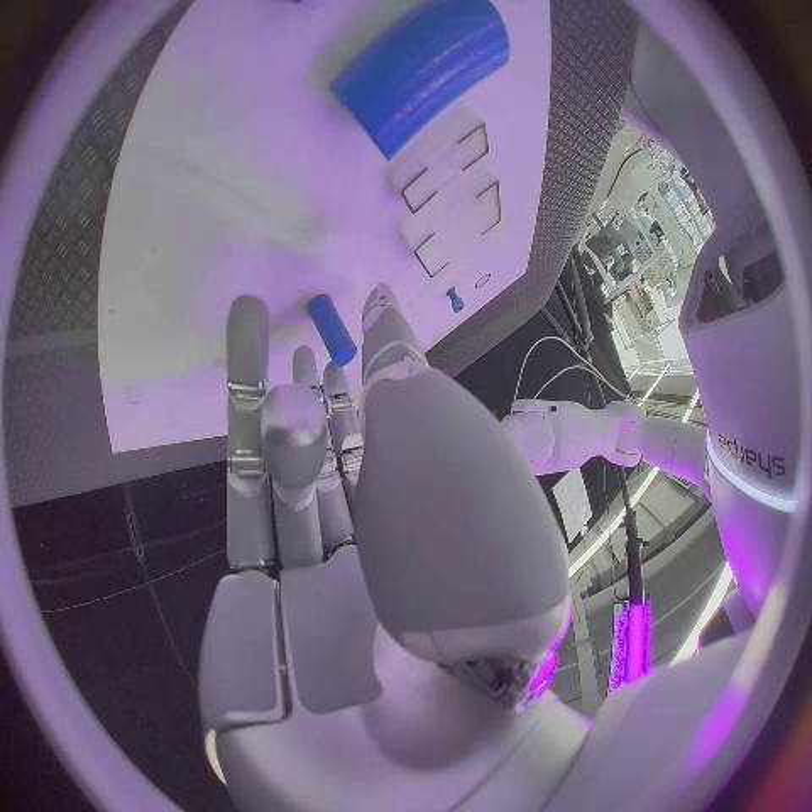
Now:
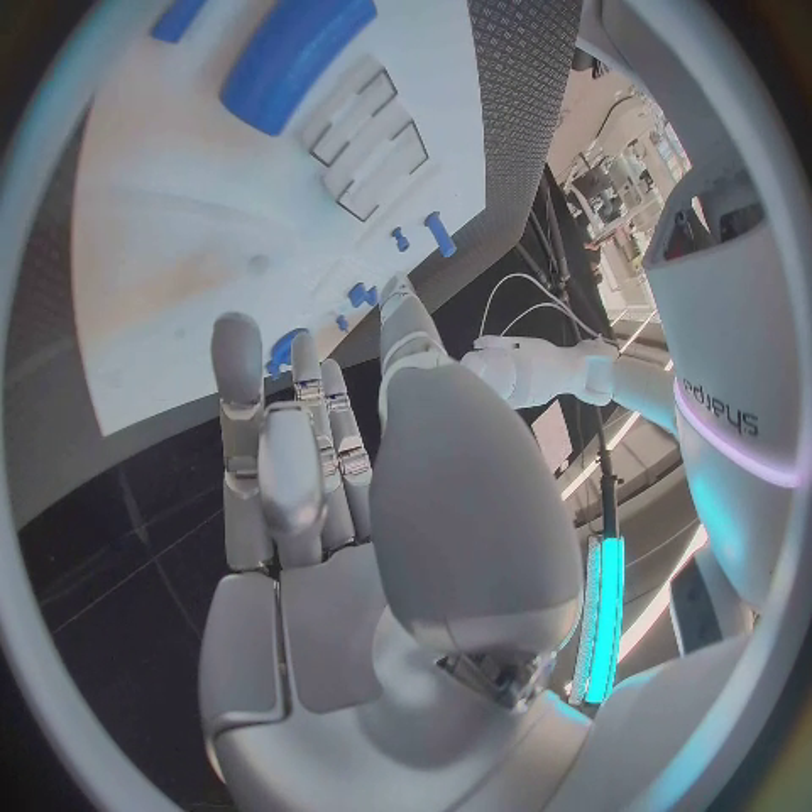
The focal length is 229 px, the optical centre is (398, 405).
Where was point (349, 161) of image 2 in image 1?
[433, 211]
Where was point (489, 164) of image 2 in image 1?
[537, 231]
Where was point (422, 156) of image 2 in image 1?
[495, 218]
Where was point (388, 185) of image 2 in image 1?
[461, 243]
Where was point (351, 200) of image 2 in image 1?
[425, 253]
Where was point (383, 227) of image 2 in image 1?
[439, 284]
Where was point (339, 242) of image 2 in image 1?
[399, 295]
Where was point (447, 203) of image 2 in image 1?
[498, 267]
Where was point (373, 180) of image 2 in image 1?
[450, 235]
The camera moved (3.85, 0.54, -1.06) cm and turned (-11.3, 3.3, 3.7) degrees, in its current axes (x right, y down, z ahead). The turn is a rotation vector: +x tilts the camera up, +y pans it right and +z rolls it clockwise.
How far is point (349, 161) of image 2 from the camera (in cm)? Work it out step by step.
Same point in image 1: (433, 211)
Lens distortion: too large to triangulate
Depth ~ 10.8 cm
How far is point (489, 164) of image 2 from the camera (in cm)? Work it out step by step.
Same point in image 1: (537, 231)
Lens distortion: too large to triangulate
Depth ~ 19.8 cm
